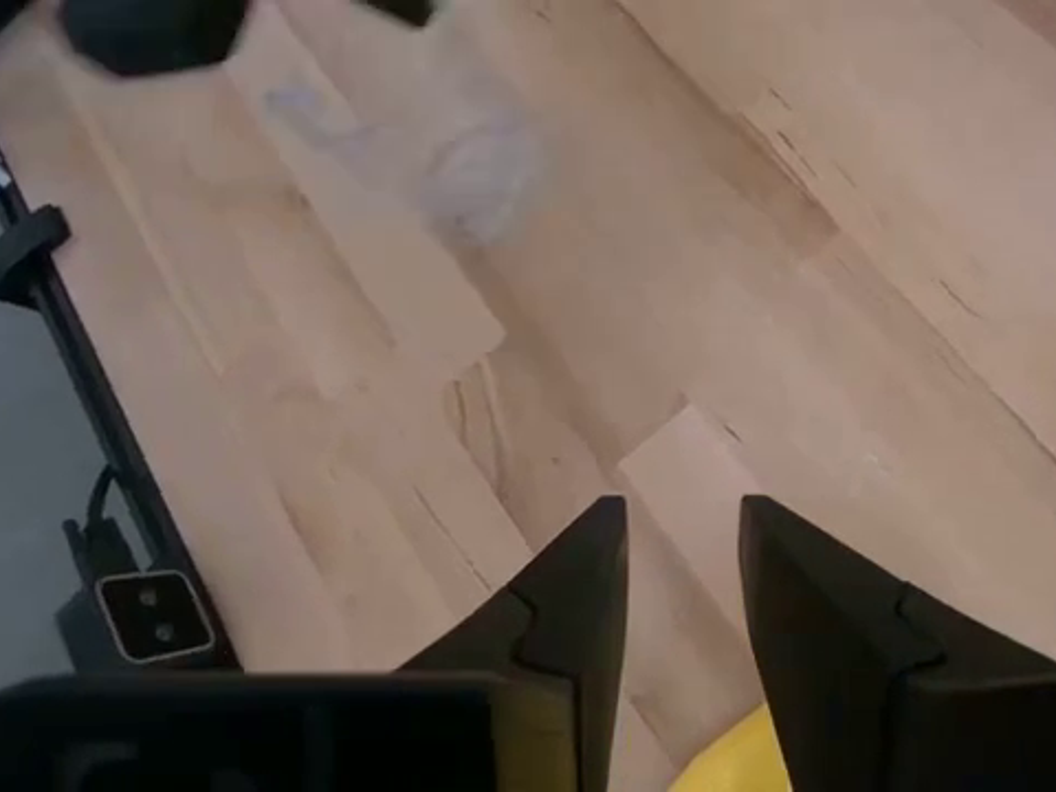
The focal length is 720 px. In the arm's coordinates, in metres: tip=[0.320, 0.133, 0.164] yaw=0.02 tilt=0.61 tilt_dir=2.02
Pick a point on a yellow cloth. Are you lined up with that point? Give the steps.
Yellow cloth: at (742, 760)
Going straight down, the gripper lands at: (784, 532)
Gap right in the picture ≈ -0.016 m
Gap up in the picture ≈ -0.080 m
Picture right, in the arm's axes = (cos(yaw), sin(yaw)) = (cos(0.02), sin(0.02)) = (1.000, 0.020)
Picture up, in the arm's axes = (-sin(yaw), cos(yaw)) = (-0.020, 1.000)
Move = gap right · picture right + gap up · picture up = -0.016 · (1.000, 0.020) + (-0.080) · (-0.020, 1.000) = (-0.014, -0.080) m
Target = tip + move = (0.320, 0.133) + (-0.014, -0.080) = (0.306, 0.053) m
Length of the move = √((-0.014)² + (-0.080)²) = 0.081 m
Lined up (within 0.02 m)? 0.081 ≥ 0.02, so no
